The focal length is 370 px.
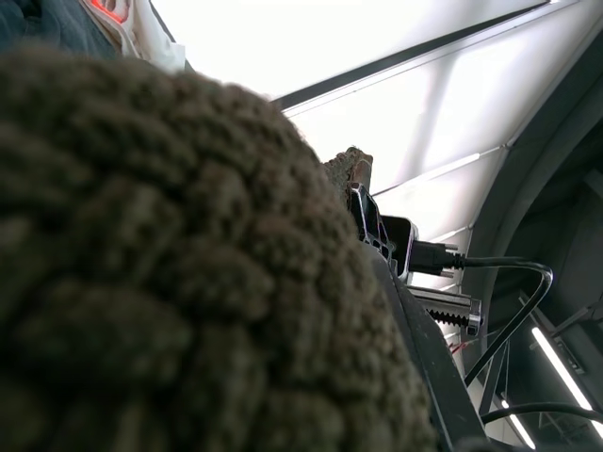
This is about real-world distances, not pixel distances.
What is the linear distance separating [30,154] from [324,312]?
0.047 metres

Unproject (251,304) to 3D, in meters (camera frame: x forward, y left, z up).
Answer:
(0.056, 0.007, -0.012)

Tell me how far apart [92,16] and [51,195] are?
0.586m

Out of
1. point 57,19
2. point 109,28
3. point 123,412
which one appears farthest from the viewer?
point 109,28

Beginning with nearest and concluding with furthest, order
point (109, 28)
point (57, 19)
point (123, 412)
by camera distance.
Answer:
point (123, 412) → point (57, 19) → point (109, 28)

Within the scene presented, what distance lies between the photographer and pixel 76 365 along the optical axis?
4.3cm

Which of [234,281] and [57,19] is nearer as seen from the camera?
[234,281]

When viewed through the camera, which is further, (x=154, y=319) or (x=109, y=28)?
(x=109, y=28)

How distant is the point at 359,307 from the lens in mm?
67

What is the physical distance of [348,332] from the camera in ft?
0.206

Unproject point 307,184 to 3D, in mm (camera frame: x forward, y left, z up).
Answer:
(67, -2, 7)

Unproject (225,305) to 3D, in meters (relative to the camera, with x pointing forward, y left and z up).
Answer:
(0.054, 0.011, -0.012)

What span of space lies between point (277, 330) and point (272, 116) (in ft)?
0.113

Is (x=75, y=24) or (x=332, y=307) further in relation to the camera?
(x=75, y=24)

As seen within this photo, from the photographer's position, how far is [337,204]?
0.241ft

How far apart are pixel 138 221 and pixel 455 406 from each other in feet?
0.221

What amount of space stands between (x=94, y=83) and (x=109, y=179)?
0.013m

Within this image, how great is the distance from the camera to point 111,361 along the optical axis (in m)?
0.043

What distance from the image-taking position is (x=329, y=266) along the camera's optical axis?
64 mm

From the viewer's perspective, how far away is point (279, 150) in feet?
0.205

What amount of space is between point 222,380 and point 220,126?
3.6 centimetres

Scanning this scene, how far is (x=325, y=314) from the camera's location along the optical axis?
61 mm

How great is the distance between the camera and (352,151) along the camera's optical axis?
0.515 ft
